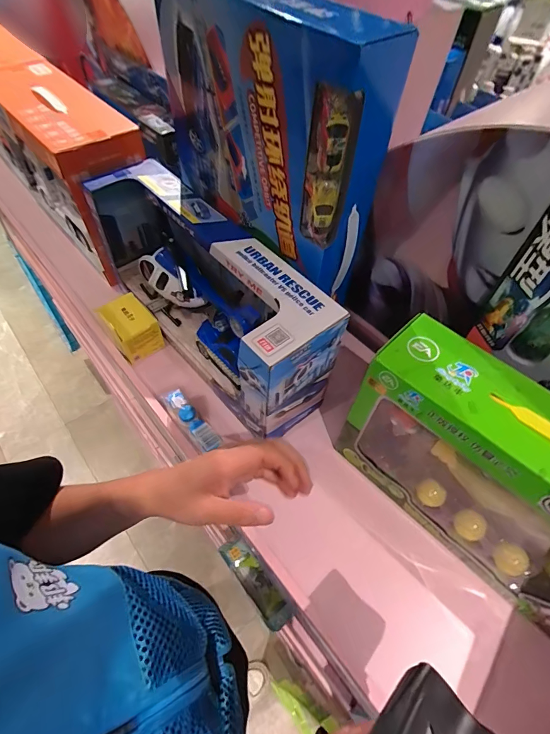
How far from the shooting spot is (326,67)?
281 millimetres

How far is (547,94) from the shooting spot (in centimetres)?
54.7

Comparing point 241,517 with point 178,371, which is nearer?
point 241,517

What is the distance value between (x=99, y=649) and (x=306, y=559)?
0.220 metres

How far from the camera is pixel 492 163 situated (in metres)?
0.324

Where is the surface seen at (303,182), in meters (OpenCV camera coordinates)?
(0.028, -0.181, 0.362)

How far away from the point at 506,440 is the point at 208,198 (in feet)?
1.481

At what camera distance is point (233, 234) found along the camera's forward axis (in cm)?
44.8

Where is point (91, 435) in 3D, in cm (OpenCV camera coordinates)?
(-89.7, 33.2, 180.7)

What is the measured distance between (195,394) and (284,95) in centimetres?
37.6

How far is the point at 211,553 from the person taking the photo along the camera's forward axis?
152.0cm

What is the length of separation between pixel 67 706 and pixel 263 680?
4.281 ft

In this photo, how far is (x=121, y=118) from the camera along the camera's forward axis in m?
0.563

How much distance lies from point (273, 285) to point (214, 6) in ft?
0.813

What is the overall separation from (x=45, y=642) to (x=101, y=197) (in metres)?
0.504

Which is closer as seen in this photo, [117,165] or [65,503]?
[65,503]

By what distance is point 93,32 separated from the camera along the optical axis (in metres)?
0.670

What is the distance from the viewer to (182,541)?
1555 millimetres

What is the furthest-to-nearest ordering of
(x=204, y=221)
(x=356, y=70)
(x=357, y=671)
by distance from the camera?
(x=204, y=221)
(x=357, y=671)
(x=356, y=70)

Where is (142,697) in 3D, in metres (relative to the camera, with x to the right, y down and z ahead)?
(-0.112, 0.279, 0.313)

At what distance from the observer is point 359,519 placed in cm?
45.9

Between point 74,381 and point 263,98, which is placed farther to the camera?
point 74,381

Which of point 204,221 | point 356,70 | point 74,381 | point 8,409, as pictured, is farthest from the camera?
point 74,381
